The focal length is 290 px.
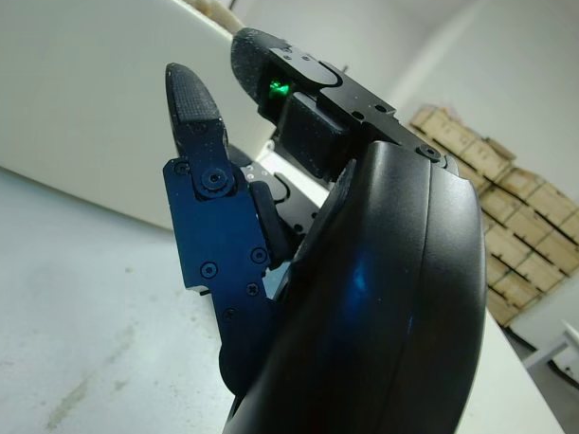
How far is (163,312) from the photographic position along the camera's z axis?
0.19m

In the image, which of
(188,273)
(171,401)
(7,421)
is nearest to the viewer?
(188,273)

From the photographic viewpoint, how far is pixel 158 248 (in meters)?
0.23

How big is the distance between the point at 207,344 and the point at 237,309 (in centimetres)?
14.3

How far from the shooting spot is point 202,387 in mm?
173

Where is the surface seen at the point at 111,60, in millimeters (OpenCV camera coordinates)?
(-109, -96, 169)

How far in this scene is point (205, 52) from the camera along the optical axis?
7.01 inches

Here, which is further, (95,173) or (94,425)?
(95,173)

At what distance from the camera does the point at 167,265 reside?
0.737 ft

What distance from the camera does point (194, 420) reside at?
15.7 centimetres

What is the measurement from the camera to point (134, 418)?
0.14m

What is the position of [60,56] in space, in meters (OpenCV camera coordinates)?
(-0.136, -0.095, 0.162)

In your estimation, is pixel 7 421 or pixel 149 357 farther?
pixel 149 357

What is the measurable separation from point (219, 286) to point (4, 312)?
0.479 feet

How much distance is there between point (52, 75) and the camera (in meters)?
0.17

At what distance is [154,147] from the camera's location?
206 mm

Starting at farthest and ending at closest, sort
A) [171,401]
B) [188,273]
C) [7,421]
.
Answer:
[171,401]
[7,421]
[188,273]

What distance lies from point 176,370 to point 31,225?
13.5cm

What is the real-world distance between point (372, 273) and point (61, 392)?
0.16m

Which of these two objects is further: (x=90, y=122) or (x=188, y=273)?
(x=90, y=122)

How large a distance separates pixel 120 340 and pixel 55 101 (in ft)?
0.50

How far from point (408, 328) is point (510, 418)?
49.5 centimetres

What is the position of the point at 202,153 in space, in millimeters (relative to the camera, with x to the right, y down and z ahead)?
(-25, -18, 80)
